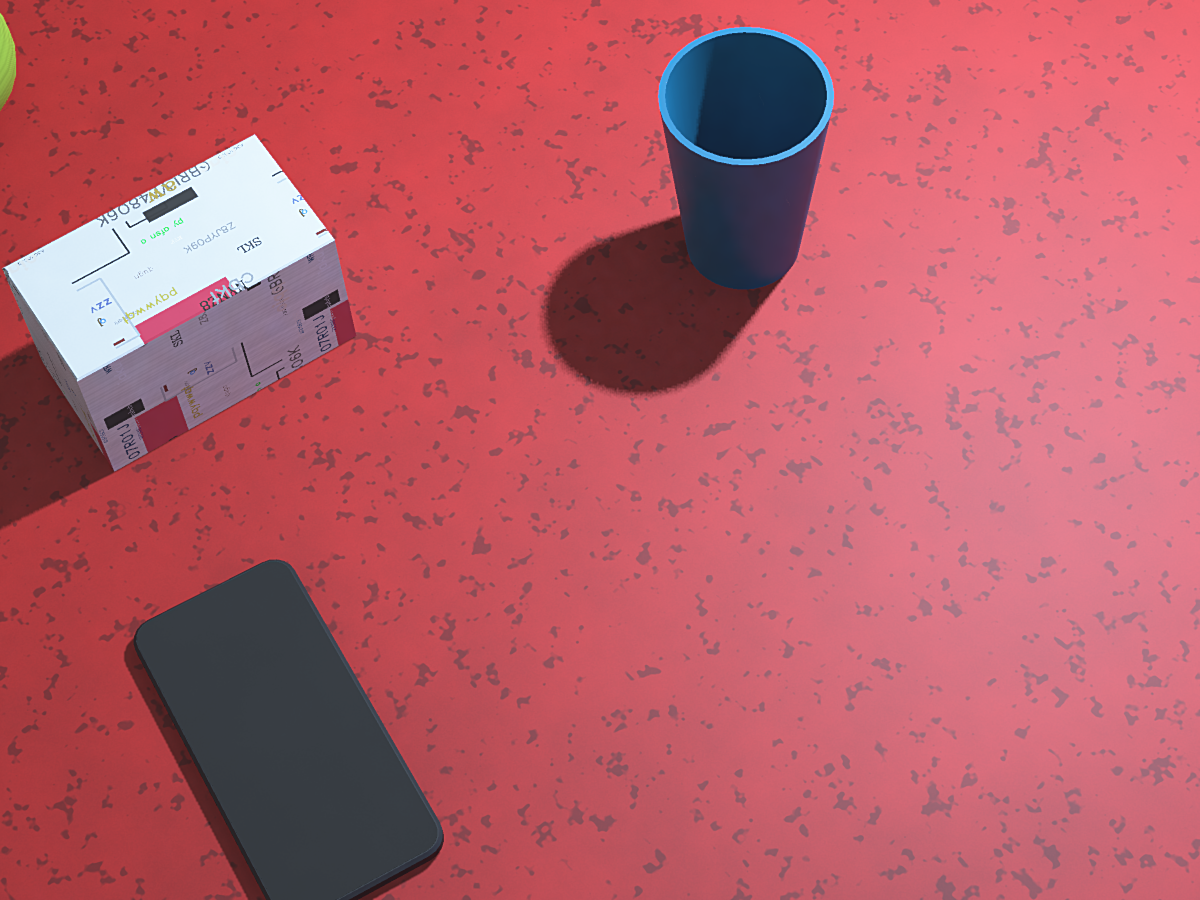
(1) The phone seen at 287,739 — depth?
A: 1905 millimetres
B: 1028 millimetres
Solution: B
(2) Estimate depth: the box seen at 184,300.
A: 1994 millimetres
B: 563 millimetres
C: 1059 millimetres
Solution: C
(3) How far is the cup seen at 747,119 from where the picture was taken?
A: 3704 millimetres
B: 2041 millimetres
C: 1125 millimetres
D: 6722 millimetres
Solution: C
